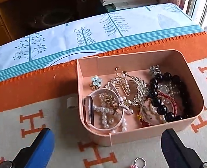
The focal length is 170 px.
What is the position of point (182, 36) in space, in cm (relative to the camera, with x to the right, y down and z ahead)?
(18.2, -11.0, 36.1)

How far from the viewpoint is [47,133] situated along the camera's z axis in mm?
104

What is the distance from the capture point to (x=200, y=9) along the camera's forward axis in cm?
78.7

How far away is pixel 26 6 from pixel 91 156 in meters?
1.302

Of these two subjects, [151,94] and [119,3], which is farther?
[119,3]

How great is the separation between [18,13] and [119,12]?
99.5cm

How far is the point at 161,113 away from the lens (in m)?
0.234

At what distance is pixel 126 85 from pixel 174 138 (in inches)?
7.50

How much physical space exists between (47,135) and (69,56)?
262mm

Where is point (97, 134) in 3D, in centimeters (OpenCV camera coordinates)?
(-0.8, 6.0, 19.9)

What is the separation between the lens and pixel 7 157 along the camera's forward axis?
0.231m

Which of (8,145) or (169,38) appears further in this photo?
(169,38)

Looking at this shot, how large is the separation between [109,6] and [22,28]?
75.4cm

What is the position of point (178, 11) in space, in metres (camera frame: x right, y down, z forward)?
(0.212, -0.207, 0.432)

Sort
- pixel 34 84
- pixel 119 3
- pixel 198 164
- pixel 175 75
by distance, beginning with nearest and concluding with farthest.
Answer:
pixel 198 164
pixel 175 75
pixel 34 84
pixel 119 3

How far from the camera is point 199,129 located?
238 mm

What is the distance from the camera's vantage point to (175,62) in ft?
0.933

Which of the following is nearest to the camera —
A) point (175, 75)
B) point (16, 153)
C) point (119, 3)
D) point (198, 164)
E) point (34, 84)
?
point (198, 164)

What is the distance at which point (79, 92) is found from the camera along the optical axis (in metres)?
0.235

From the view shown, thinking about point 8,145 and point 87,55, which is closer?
point 8,145

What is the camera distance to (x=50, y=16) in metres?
1.211

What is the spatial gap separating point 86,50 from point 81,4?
0.776m

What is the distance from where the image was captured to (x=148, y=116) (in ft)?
0.818
